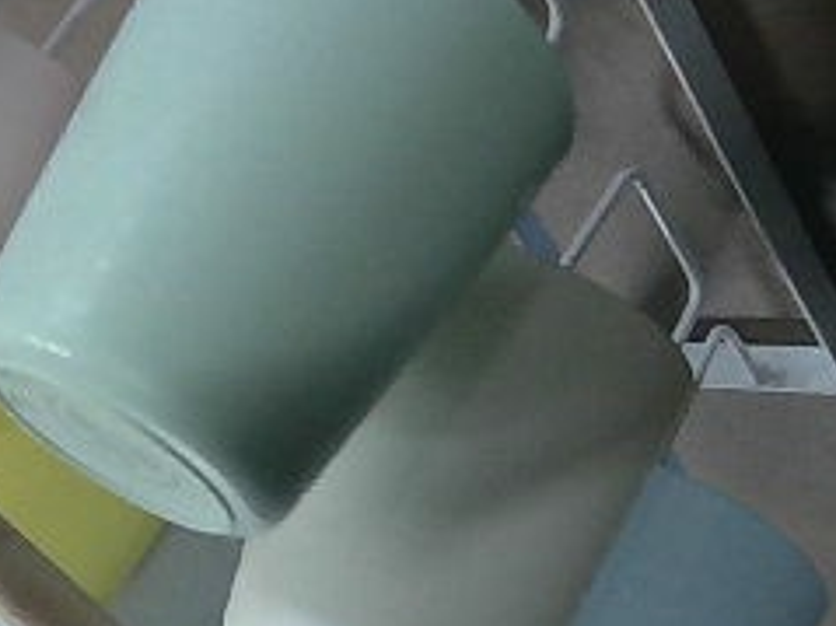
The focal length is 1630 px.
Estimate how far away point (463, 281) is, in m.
0.256
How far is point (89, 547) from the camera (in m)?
0.360
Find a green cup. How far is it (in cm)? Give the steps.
Location: (323, 117)
Edge pixels: (94, 81), (431, 325)
Span in the image = √((431 − 94)² + (325 − 81)²) = 416 px
True span ≈ 6.3 cm
Distance = focal length × true span / span in the image = 1630 × 6.3 / 416 = 24.7 cm
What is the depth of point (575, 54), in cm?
37.5
